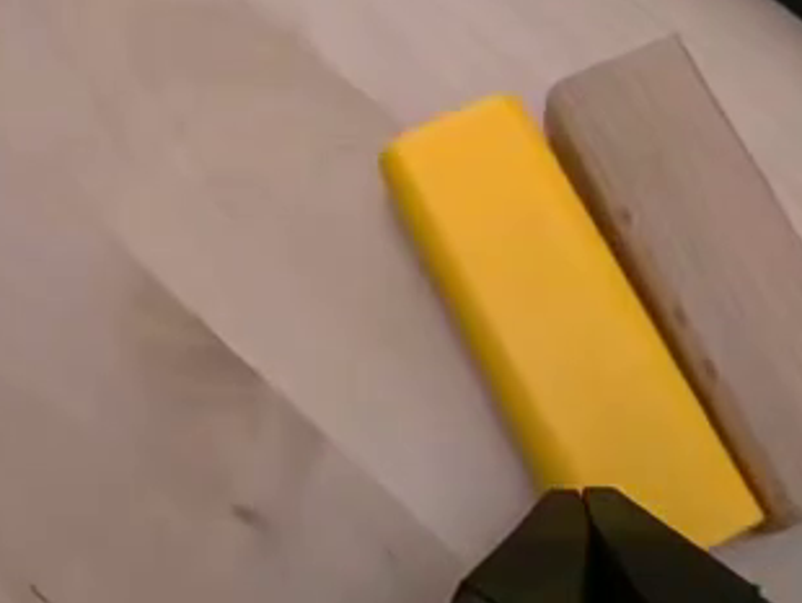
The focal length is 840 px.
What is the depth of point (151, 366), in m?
0.132
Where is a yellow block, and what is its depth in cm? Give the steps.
Position in the image: (614, 430)
Edges: (491, 381), (638, 295)
Span in pixels = √((638 − 491)² + (381 − 295)²) = 170 px
Real span ≈ 2.5 cm
Depth = focal length × real span / span in pixels = 840 × 2.5 / 170 = 12.4 cm
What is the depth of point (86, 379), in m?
0.131
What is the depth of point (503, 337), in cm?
12.1
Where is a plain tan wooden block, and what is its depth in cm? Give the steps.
Position in the image: (704, 241)
Edges: (654, 320), (797, 237)
Span in pixels = √((797 − 654)² + (320 − 237)²) = 165 px
Real span ≈ 2.5 cm
Depth = focal length × real span / span in pixels = 840 × 2.5 / 165 = 12.7 cm
